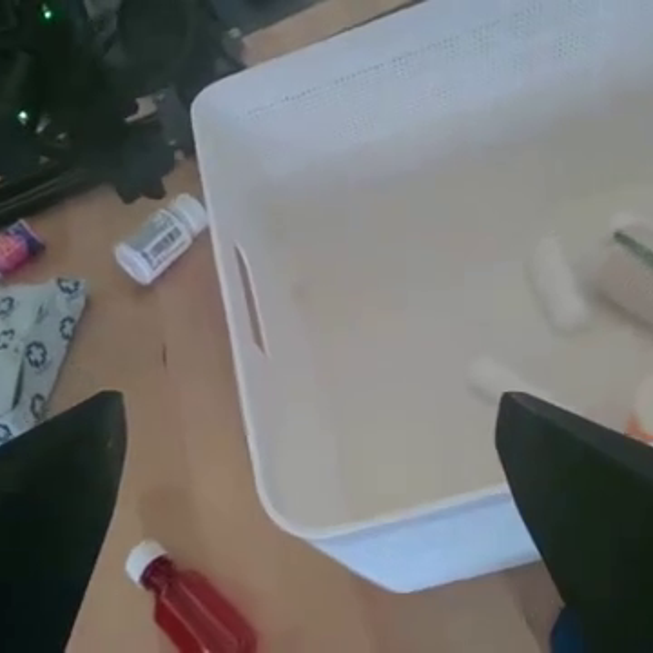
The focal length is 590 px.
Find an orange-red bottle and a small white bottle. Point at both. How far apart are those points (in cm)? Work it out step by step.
Orange-red bottle: at (198, 617), depth ~ 38.0 cm
Small white bottle: at (146, 253), depth ~ 58.5 cm
Offset across the image ~ 27.2 cm
Depth offset = 58.5 - 38.0 = 20.5 cm
Straight-line distance = sqrt(offset across the image**2 + depth offset**2) = sqrt(27.2**2 + 20.5**2) = 34.1 cm
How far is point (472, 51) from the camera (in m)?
0.39
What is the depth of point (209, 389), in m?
0.51
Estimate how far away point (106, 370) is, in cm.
55.9
